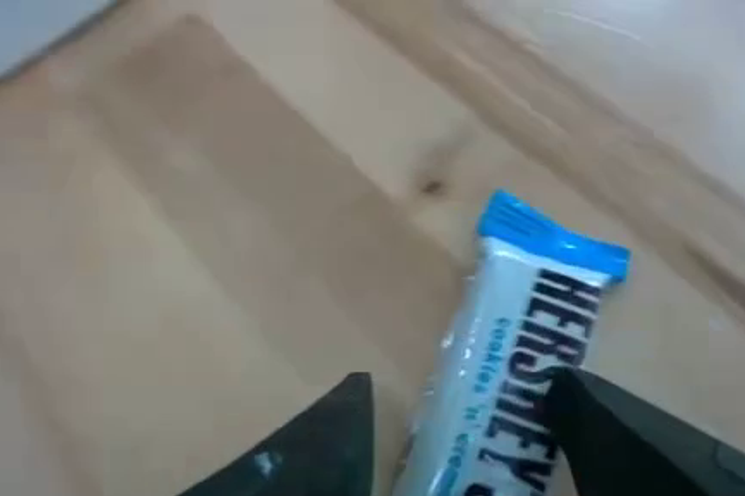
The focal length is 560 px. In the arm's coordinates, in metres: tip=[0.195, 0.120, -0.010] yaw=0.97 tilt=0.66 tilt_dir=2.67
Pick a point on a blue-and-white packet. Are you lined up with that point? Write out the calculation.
Blue-and-white packet: pixel (529, 345)
Going straight down, the gripper lands at: (484, 399)
Offset right in the image ≈ 0.009 m
Offset up in the image ≈ 0.011 m
Image right, in the arm's axes = (cos(yaw), sin(yaw)) = (cos(0.97), sin(0.97)) = (0.565, 0.825)
Image up, in the arm's axes = (-sin(yaw), cos(yaw)) = (-0.825, 0.565)
Move = offset right × image right + offset up × image up = 0.009 × (0.565, 0.825) + 0.011 × (-0.825, 0.565) = (-0.004, 0.014) m
Target = tip + move = (0.195, 0.120) + (-0.004, 0.014) = (0.191, 0.134) m
Length of the move = √((-0.004)² + 0.014²) = 0.015 m
Lined up (within 0.02 m)? 0.015 < 0.02, so yes
